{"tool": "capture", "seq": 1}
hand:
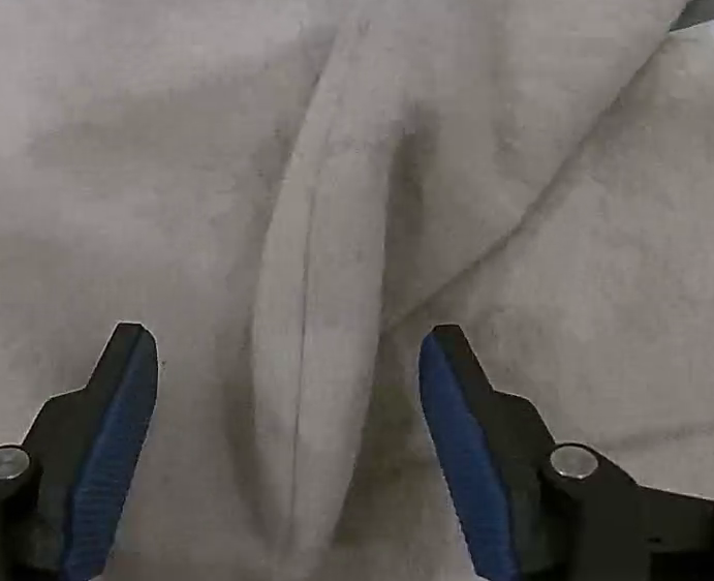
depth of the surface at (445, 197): 157 millimetres
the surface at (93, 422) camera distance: 94 millimetres
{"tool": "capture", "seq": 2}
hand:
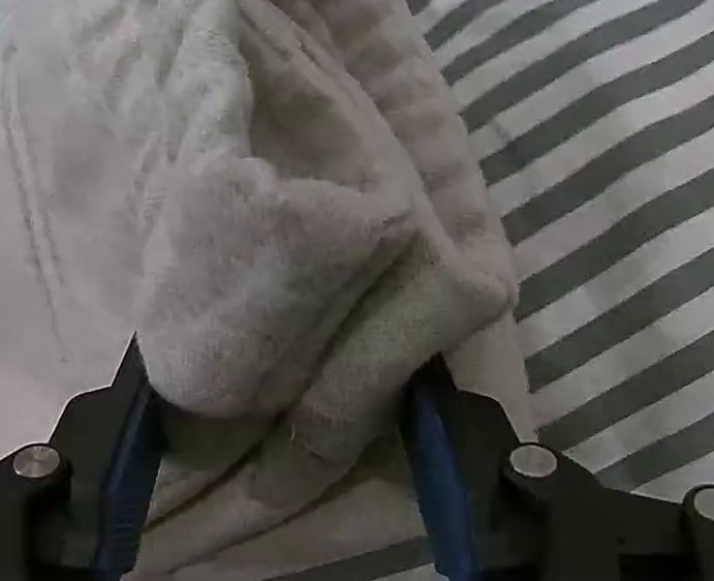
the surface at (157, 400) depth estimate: 101 millimetres
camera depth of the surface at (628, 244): 145 millimetres
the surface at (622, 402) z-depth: 135 millimetres
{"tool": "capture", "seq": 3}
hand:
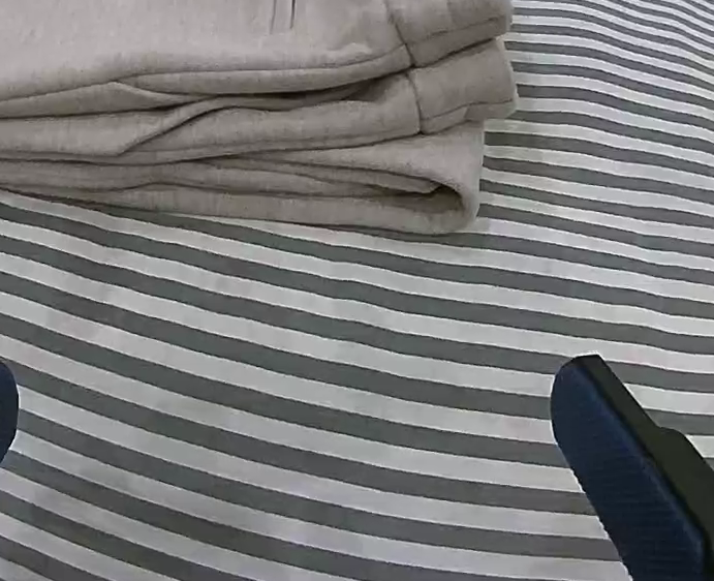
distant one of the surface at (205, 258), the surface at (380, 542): The surface at (205, 258)
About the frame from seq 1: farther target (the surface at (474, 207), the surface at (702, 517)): The surface at (474, 207)
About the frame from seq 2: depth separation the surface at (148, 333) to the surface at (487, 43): 79 millimetres
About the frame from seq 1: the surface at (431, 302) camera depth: 161 millimetres
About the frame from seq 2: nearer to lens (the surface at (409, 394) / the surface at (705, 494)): The surface at (705, 494)
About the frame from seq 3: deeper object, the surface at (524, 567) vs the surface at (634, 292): The surface at (634, 292)
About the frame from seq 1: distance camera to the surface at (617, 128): 166 millimetres
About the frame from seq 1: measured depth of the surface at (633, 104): 165 millimetres
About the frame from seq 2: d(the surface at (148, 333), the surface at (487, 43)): 135 millimetres
